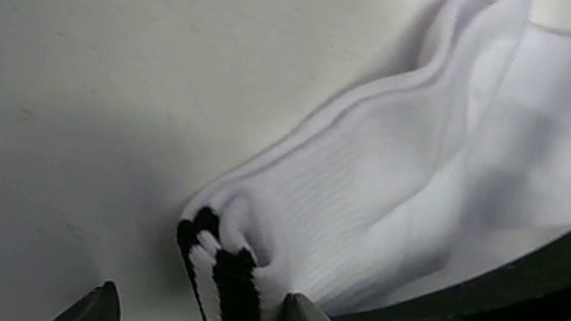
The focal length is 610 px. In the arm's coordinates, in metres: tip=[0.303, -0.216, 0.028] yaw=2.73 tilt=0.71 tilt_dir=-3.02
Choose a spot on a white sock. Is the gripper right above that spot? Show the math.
White sock: at (438, 172)
Going straight down, the gripper lands at: (160, 268)
Gap right in the image ≈ 0.103 m
Gap up in the image ≈ 0.004 m
Image right, in the arm's axes = (cos(yaw), sin(yaw)) = (cos(2.73), sin(2.73)) = (-0.916, 0.400)
Image up, in the arm's axes = (-sin(yaw), cos(yaw)) = (-0.400, -0.916)
Move = gap right * image right + gap up * image up = 0.103 * (-0.916, 0.400) + 0.004 * (-0.400, -0.916) = (-0.096, 0.038) m
Target = tip + move = (0.303, -0.216) + (-0.096, 0.038) = (0.207, -0.178) m
Distance to move = sqrt((-0.096)^2 + 0.038^2) = 0.103 m
Lined up (within 0.02 m)? 0.103 >= 0.02, so no
